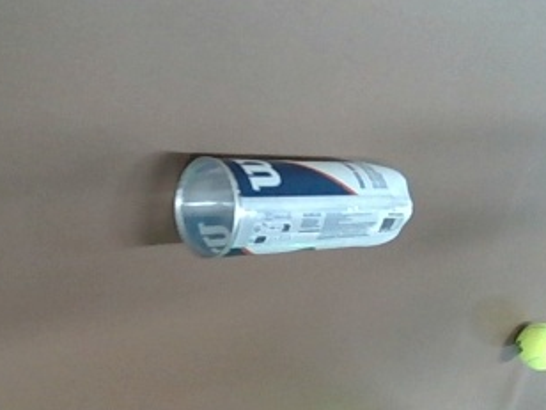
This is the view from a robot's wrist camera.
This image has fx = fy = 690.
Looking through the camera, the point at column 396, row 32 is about 0.631 m away.
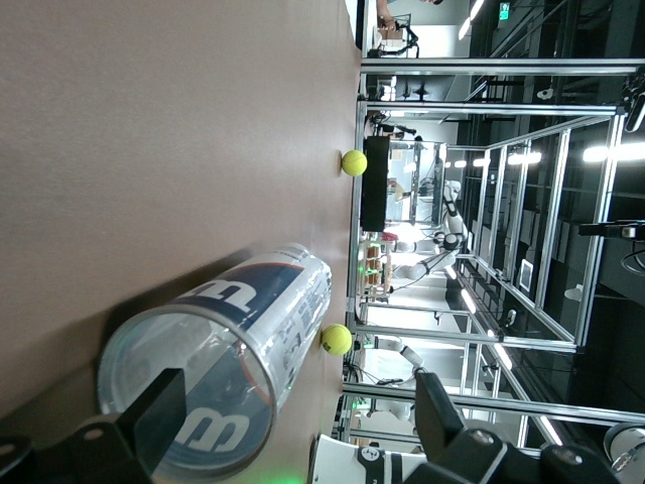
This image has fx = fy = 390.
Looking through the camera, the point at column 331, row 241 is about 0.899 m away.
